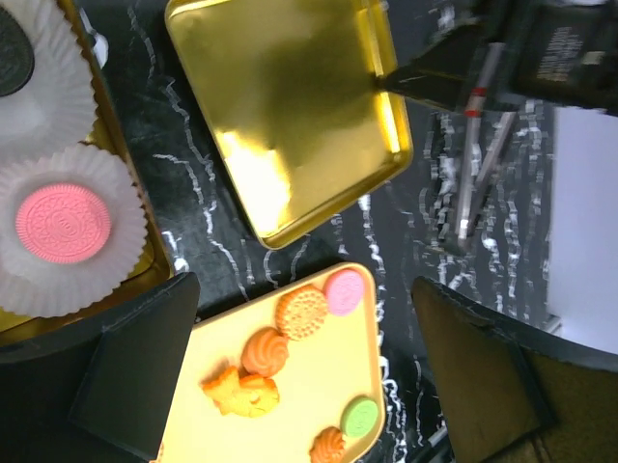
the cookies seen at column 266, row 352 distance to camera:
29.7 cm
the surface at column 519, row 440 depth estimate:
7.7 cm
viewer distance to the surface at column 337, row 398:
37.4 cm
range to the surface at column 116, row 384:
8.5 cm
real distance the surface at column 337, row 398 to the cookies seen at column 266, row 352:
12.1 cm
range to the surface at column 412, row 29:
34.4 cm
